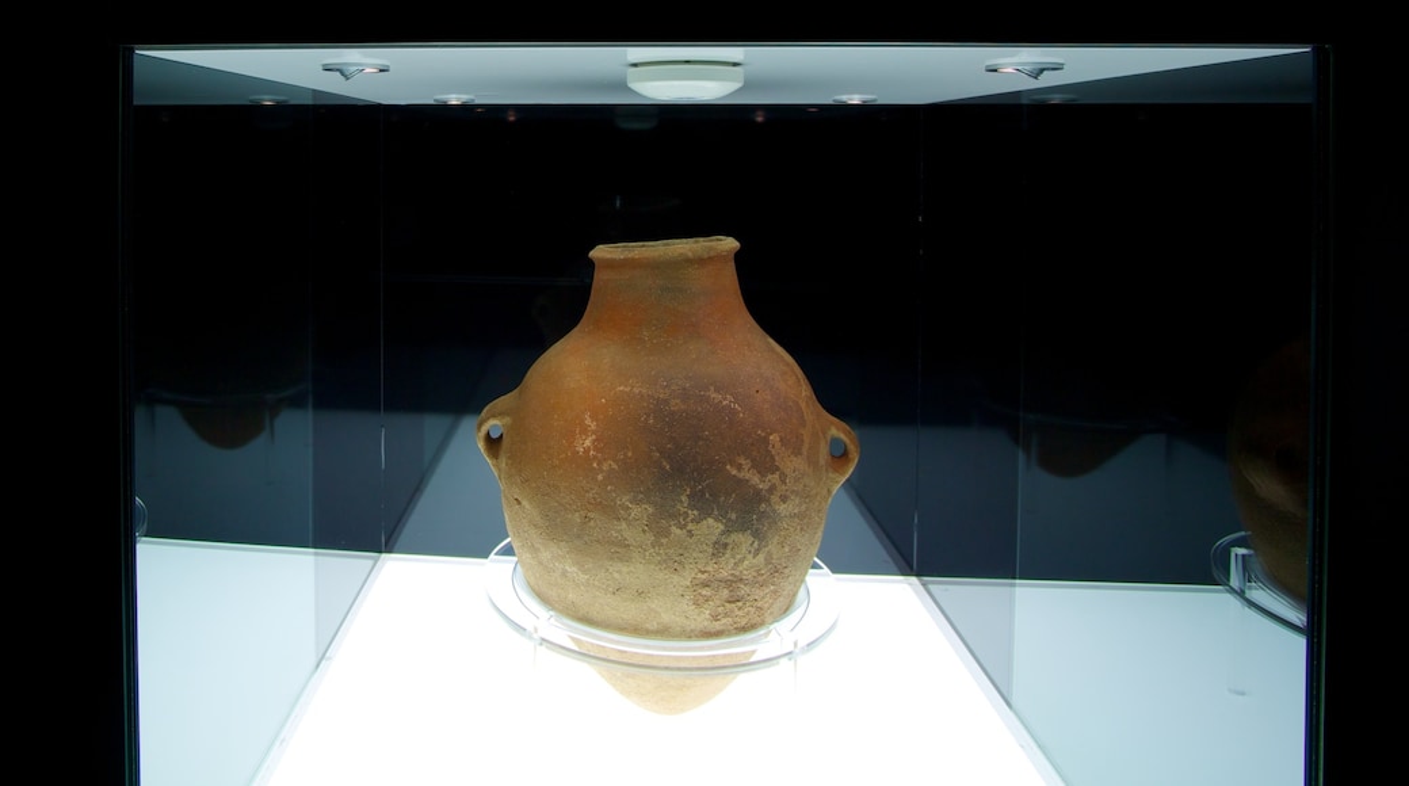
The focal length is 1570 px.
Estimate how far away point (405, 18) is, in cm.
110.6
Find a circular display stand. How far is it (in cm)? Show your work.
Location: (655, 649)
Edge pixels: (496, 610), (823, 638)
Apparent size = √((823 - 496)² + (638 - 610)²) = 328 px
Actual size ≈ 28.4 cm
Distance from the camera = focal length · actual size / apparent size = 1570 · 28.4 / 328 = 135.9 cm
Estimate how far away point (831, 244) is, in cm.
167.9
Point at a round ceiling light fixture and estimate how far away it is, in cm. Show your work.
Location: (684, 79)
Edge pixels: (626, 79), (743, 79)
Apparent size = 743 - 626 = 117 px
Actual size ≈ 9.4 cm
Distance from the camera = focal length · actual size / apparent size = 1570 · 9.4 / 117 = 126.1 cm
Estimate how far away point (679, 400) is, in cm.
130.0
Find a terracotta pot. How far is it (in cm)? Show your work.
Location: (665, 454)
Edge pixels: (655, 243), (676, 637)
Apparent size = √((676 - 655)² + (637 - 243)²) = 395 px
Actual size ≈ 33.5 cm
Distance from the camera = focal length · actual size / apparent size = 1570 · 33.5 / 395 = 133.2 cm
